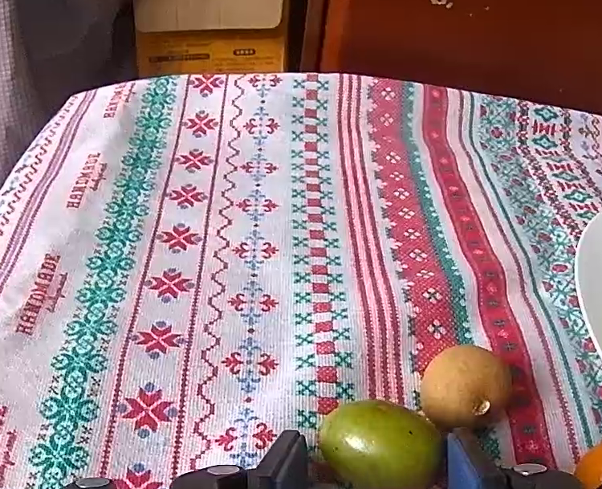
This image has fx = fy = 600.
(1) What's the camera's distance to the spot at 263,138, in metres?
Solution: 0.308 metres
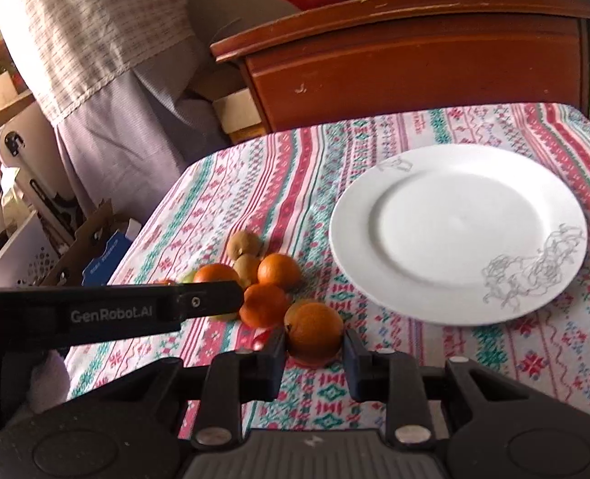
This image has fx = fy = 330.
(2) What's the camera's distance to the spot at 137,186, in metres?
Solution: 0.635 metres
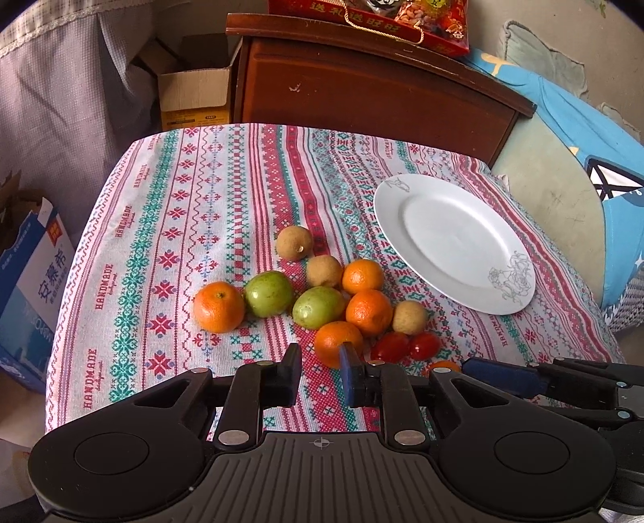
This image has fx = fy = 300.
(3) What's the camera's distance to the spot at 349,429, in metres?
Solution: 0.163 metres
